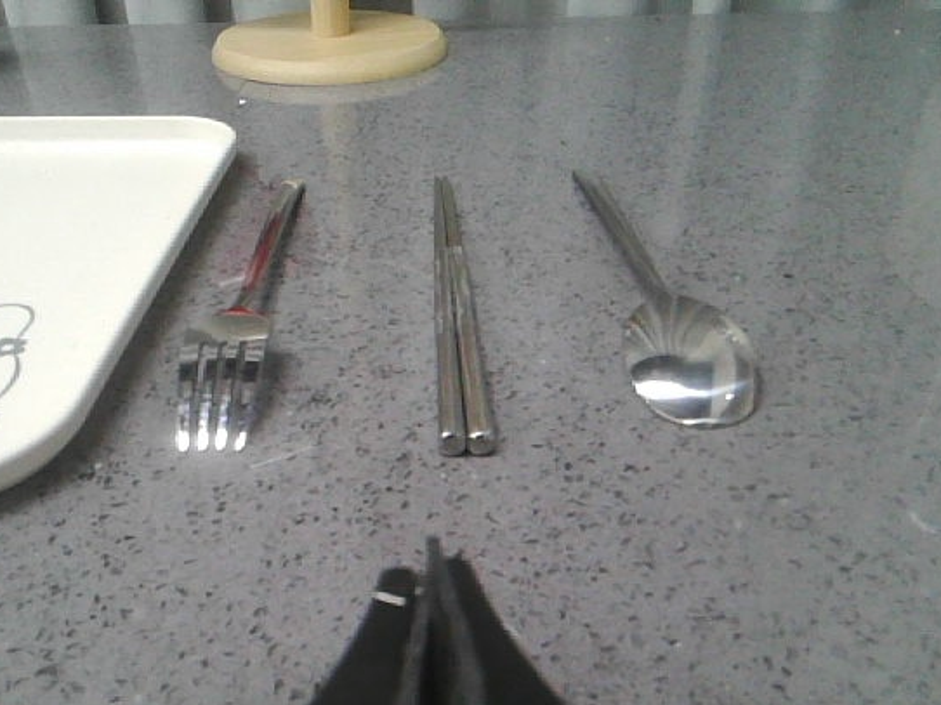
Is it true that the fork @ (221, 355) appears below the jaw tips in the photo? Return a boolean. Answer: False.
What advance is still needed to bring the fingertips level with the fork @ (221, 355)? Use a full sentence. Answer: Projected onto the approach axis, the distance from the fingertips to the fork @ (221, 355) comes to 5.2 inches.
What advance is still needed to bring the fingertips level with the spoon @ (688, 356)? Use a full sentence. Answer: Projected onto the approach axis, the distance from the fingertips to the spoon @ (688, 356) comes to 5.5 inches.
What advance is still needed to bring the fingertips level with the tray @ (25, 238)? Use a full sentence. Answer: Projected onto the approach axis, the distance from the fingertips to the tray @ (25, 238) comes to 9.0 inches.
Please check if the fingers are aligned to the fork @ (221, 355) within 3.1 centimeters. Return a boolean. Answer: False
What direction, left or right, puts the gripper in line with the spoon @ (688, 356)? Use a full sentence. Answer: To grasp the spoon @ (688, 356), the jaws have to slide right.
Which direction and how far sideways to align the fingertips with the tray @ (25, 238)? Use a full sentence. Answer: Seen from the wrist camera, the tray @ (25, 238) is offset from the fingertips by 6.0 inches left.
